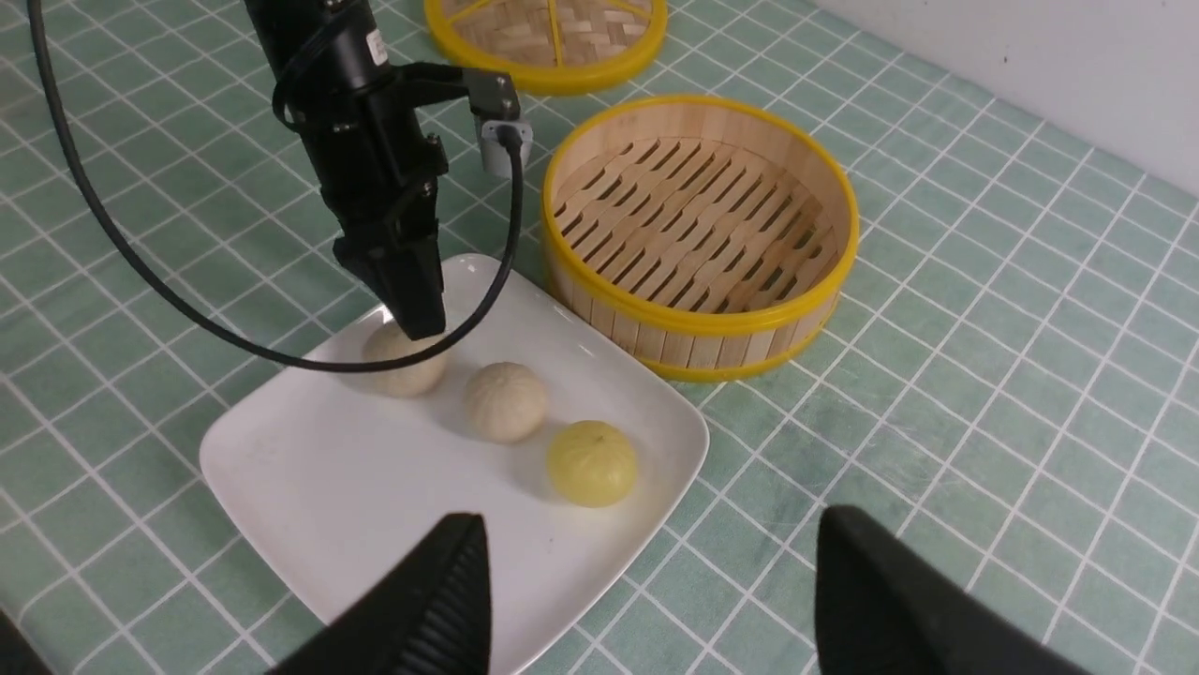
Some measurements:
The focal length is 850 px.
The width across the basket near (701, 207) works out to 22.9 centimeters.
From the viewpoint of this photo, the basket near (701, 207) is 64.9 centimeters away.
